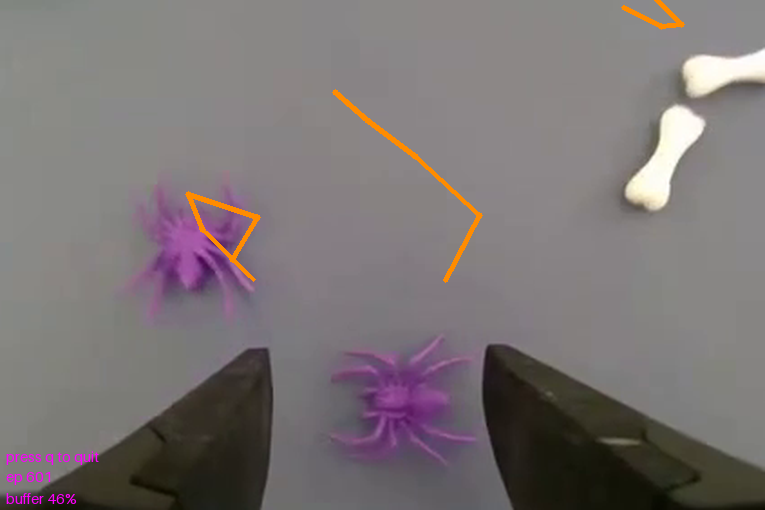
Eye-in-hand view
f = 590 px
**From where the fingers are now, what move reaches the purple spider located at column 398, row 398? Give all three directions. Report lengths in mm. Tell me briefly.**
Approximately 5 mm right, 13 mm down and 15 mm forward.

